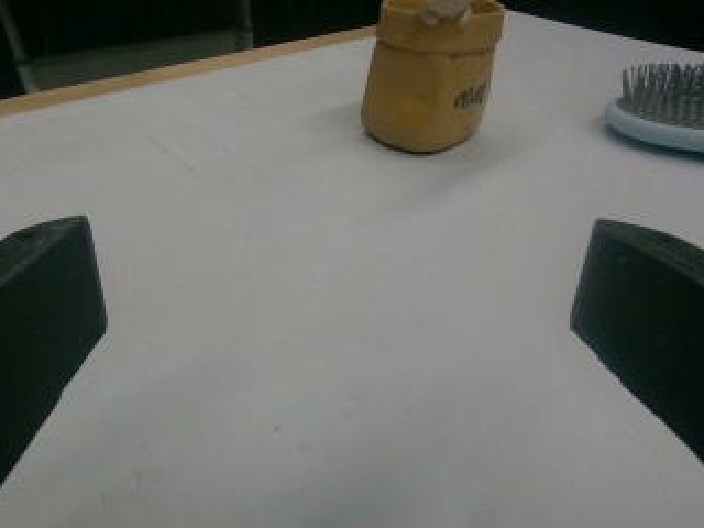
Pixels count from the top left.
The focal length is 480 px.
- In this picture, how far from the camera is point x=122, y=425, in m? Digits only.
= 0.144
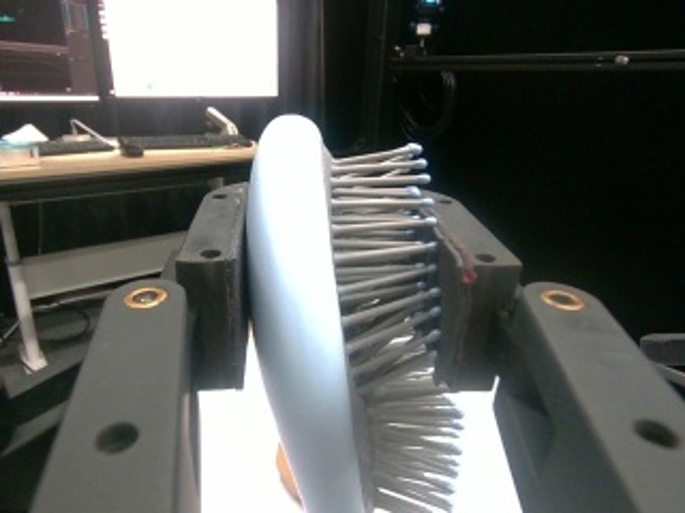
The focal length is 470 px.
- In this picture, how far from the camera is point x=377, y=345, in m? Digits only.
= 0.096
